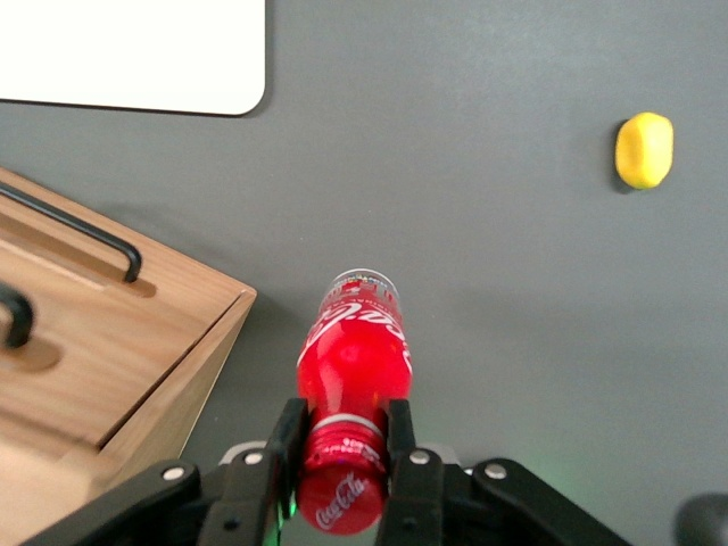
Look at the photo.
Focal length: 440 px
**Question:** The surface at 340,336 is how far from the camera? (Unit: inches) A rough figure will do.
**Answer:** Approx. 7 inches

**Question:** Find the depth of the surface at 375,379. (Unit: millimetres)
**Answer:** Approx. 166 millimetres

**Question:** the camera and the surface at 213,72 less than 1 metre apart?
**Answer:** Yep

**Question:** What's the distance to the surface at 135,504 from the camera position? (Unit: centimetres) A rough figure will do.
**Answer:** Approx. 9 centimetres

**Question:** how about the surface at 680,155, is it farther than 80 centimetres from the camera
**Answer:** Nope

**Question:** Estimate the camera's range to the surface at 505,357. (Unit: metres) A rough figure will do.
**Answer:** Approx. 0.58 metres

